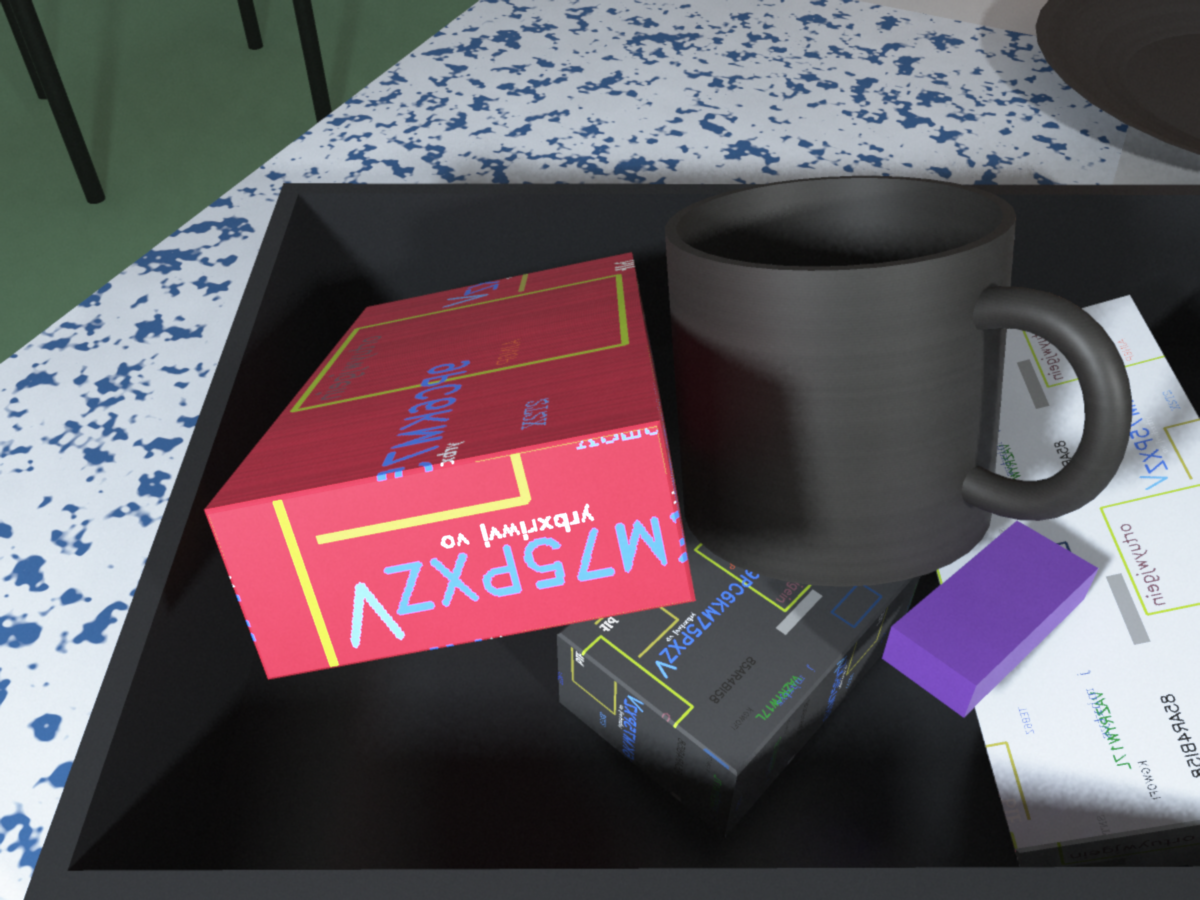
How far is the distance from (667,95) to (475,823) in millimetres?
425

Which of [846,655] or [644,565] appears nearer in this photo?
[644,565]

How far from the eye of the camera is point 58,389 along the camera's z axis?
16.75 inches

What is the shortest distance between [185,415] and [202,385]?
0.017 m

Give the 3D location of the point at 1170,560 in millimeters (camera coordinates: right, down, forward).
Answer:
(155, 30, 293)

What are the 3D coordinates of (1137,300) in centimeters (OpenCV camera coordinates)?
(21.2, -5.9, 42.6)

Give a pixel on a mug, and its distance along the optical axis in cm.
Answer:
[864,377], 25.3 cm

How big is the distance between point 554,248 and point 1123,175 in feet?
1.035

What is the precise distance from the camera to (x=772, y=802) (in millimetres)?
304

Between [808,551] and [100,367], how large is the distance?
1.003ft

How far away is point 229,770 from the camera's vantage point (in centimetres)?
31.0

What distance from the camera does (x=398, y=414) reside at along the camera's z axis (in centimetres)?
24.2

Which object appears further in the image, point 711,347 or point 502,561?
point 711,347

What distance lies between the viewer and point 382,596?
21.7cm

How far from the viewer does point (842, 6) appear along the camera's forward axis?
0.674 meters

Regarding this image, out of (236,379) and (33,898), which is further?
(236,379)

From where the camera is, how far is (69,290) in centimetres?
151.9

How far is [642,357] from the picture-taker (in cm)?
24.4
